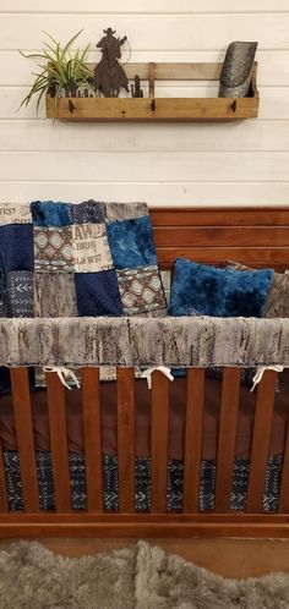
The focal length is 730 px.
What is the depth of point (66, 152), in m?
2.715
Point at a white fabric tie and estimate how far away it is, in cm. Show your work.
Pixel: (63, 374)
Opposite edges: (45, 366), (80, 385)
Apparent size = √((80 − 45)² + (385 − 366)²) = 40 px
Real size ≈ 11.2 cm
Distance = focal length × real size ÷ apparent size = 730 × 11.2 ÷ 40 = 204.4 cm
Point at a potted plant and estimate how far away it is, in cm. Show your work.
Pixel: (60, 72)
Opposite edges: (20, 107), (88, 44)
Apparent size = √((88 − 20)² + (107 − 44)²) = 93 px
Real size ≈ 32.2 cm
Distance = focal length × real size ÷ apparent size = 730 × 32.2 ÷ 93 = 252.8 cm
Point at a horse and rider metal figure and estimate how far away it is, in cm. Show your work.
Pixel: (110, 65)
Opposite edges: (110, 27), (110, 97)
Apparent size = 97 − 27 = 70 px
Real size ≈ 24.1 cm
Distance = focal length × real size ÷ apparent size = 730 × 24.1 ÷ 70 = 251.3 cm
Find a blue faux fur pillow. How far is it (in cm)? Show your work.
Pixel: (218, 297)
Opposite edges: (174, 274), (261, 316)
Apparent size = √((261 − 174)² + (316 − 274)²) = 97 px
Real size ≈ 34.0 cm
Distance = focal length × real size ÷ apparent size = 730 × 34.0 ÷ 97 = 255.9 cm
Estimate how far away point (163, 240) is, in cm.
282.2
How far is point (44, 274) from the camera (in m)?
2.608
